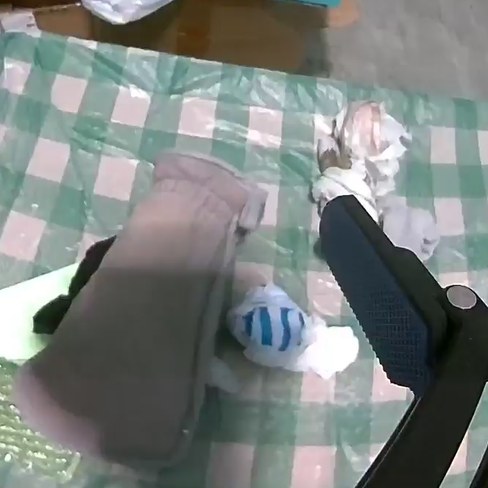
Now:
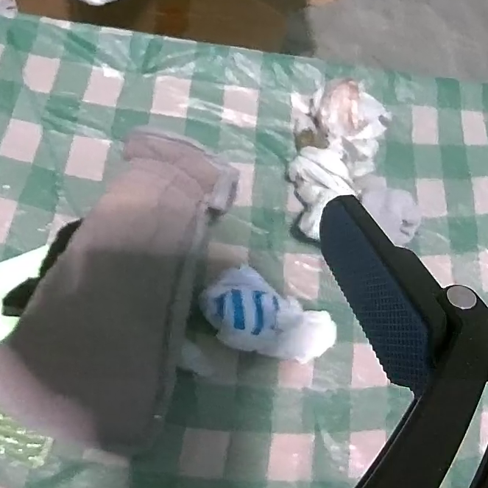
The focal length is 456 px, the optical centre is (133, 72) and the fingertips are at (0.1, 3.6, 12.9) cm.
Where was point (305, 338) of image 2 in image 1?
[327, 353]
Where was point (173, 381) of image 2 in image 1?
[201, 397]
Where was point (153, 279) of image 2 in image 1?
[183, 297]
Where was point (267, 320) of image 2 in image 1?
[293, 336]
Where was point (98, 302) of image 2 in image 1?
[128, 320]
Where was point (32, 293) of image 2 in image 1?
[64, 311]
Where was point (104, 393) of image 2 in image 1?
[133, 408]
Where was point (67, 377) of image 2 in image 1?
[95, 393]
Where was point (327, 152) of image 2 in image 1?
[350, 173]
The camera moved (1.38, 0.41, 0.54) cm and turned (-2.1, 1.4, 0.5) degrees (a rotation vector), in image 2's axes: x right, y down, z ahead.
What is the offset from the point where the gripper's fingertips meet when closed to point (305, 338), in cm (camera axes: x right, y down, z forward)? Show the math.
Match in image 1: (327, 353)
Lens distortion: too large to triangulate
Depth by eye ≈ 23.6 cm
Right of the camera ≈ 10.8 cm
Down from the camera ≈ 16.8 cm
From the fingertips = (right, down, depth) - fingertips = (10.8, 16.8, 23.6) - (0.1, 3.6, 12.9) = (10.7, 13.2, 10.7) cm
Between the fingers? no
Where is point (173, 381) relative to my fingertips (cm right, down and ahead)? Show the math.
Match in image 1: (201, 397)
Lens distortion: too large to triangulate
Depth by eye ≈ 22.6 cm
Right of the camera ≈ 2.4 cm
Down from the camera ≈ 18.5 cm
From the fingertips = (right, down, depth) - fingertips = (2.4, 18.5, 22.6) - (0.1, 3.6, 12.9) = (2.3, 14.9, 9.7) cm
Between the fingers? no
